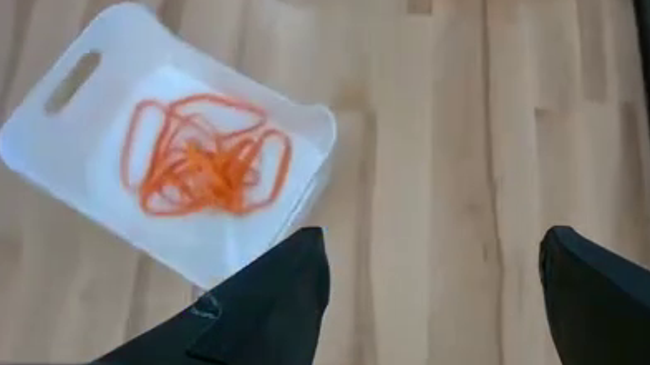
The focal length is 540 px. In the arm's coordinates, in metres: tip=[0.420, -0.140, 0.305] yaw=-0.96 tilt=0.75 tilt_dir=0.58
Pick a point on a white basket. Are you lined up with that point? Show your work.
White basket: pixel (60, 138)
Going straight down, the gripper lands at: (391, 347)
Offset right in the picture ~ -0.248 m
Offset up in the picture ~ 0.142 m
Picture right, in the arm's axes = (cos(yaw), sin(yaw)) = (cos(-0.96), sin(-0.96)) = (0.574, -0.819)
Picture up, in the arm's axes = (-sin(yaw), cos(yaw)) = (0.819, 0.574)
Move = offset right * picture right + offset up * picture up = -0.248 * (0.574, -0.819) + 0.142 * (0.819, 0.574) = (-0.026, 0.285) m
New position = tip + move = (0.420, -0.140) + (-0.026, 0.285) = (0.394, 0.145) m
Distance to move = sqrt((-0.026)**2 + 0.285**2) = 0.286 m
Lined up (within 0.02 m)? 0.286 >= 0.02, so no
